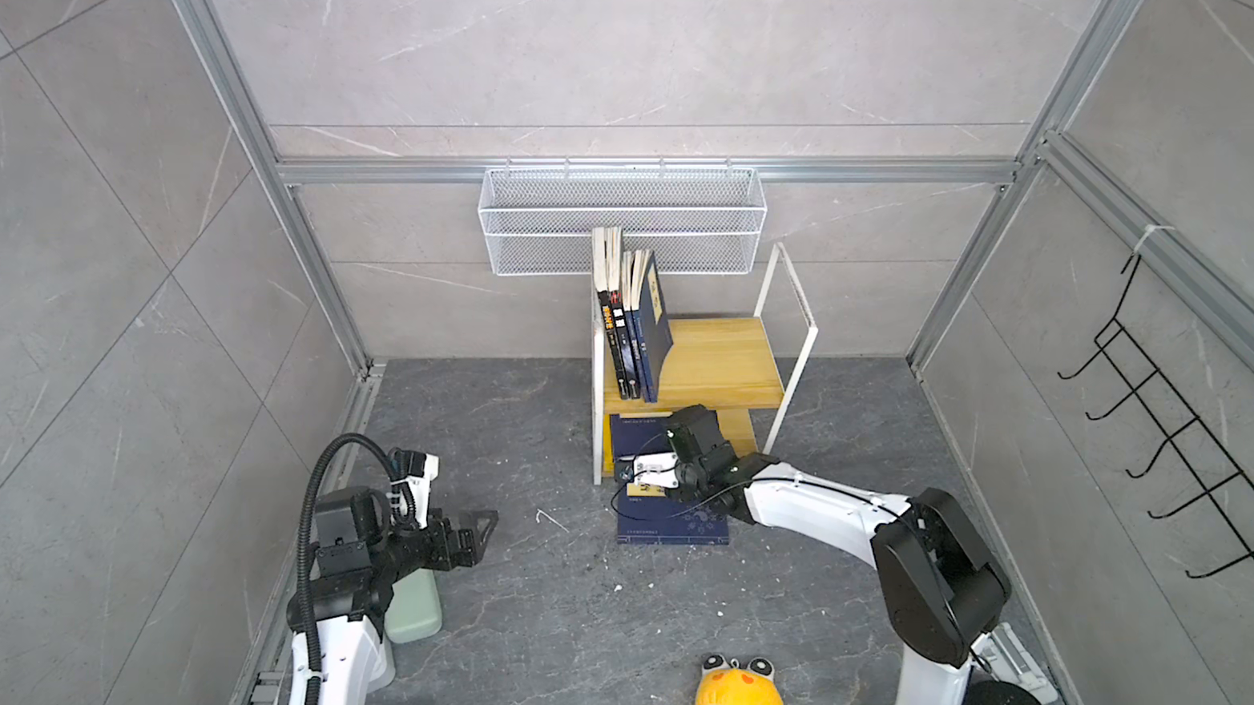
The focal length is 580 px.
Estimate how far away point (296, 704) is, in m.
0.469
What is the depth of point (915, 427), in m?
1.135
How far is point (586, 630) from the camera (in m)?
0.873
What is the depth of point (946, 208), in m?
1.010
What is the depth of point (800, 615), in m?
0.891
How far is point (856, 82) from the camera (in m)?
0.855
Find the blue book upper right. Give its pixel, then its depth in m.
(634, 262), 0.816 m
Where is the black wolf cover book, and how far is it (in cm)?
(622, 325), 77.7 cm
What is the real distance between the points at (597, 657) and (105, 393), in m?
0.688
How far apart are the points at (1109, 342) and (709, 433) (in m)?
0.559
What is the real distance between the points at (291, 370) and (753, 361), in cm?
79.1
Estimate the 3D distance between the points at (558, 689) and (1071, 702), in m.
0.754
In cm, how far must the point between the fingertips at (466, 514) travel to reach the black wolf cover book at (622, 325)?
33.4
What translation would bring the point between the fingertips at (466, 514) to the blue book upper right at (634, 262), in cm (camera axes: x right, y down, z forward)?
23.1, -35.0, 1.3
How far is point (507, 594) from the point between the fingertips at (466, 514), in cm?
18.1
